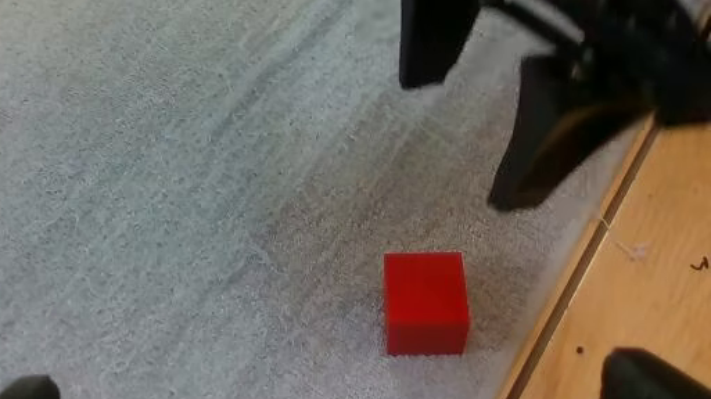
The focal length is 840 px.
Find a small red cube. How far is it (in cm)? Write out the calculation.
Pixel: (426, 297)
Edges: (425, 254), (427, 354)
Apparent span = sqrt((427 - 425)**2 + (354 - 254)**2) = 100 px
True span ~ 5.2 cm
Distance from the camera = focal length * true span / apparent span = 840 * 5.2 / 100 = 43.7 cm
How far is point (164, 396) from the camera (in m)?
0.440
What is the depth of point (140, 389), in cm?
44.4
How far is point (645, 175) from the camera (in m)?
0.497
